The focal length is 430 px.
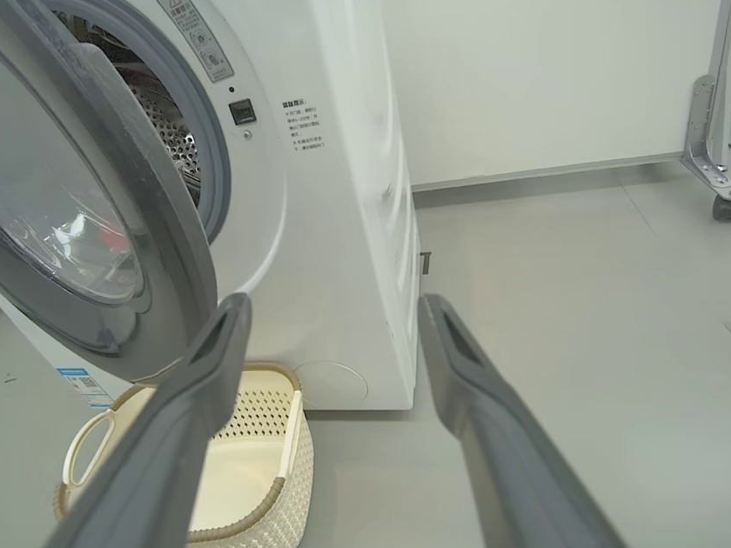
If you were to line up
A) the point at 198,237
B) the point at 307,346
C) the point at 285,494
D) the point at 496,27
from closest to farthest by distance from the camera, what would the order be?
the point at 198,237 < the point at 285,494 < the point at 307,346 < the point at 496,27

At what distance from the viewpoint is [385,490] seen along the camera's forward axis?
480 millimetres

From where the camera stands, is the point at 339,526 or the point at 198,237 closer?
the point at 198,237

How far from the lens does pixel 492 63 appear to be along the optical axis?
30.80 inches

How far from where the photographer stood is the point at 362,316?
0.444 metres

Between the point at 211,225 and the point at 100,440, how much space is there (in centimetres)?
30.6

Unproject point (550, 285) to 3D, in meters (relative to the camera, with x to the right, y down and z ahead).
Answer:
(0.281, 0.018, 0.696)

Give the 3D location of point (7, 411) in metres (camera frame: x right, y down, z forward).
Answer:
(-0.662, 0.256, 0.715)

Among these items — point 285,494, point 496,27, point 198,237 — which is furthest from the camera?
point 496,27

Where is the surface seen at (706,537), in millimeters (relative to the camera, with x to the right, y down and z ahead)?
(293, 227, 391)

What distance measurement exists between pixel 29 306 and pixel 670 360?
2.470ft

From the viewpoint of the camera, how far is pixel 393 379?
0.499 metres

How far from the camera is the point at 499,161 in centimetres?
88.9

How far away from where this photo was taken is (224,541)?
1.178 ft

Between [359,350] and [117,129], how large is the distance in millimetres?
336

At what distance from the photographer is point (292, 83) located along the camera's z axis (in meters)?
0.307

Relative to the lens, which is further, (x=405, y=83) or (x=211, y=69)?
(x=405, y=83)

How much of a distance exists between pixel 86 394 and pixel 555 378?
0.671 m

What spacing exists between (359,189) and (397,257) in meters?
0.159

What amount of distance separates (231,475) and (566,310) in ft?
1.673

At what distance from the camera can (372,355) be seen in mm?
478

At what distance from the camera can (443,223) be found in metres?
0.908

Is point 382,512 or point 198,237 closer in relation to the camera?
point 198,237
